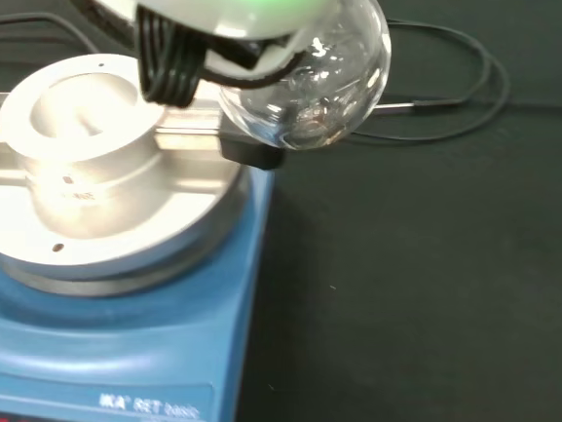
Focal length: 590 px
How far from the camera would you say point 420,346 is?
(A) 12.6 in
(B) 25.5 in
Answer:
A
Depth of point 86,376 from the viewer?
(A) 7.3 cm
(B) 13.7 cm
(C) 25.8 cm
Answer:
C
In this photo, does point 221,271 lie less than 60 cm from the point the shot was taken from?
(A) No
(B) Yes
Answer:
B
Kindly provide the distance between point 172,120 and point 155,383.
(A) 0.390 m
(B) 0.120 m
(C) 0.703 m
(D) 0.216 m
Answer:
B
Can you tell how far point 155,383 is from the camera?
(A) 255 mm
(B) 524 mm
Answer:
A
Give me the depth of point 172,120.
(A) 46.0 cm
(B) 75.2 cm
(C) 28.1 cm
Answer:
C
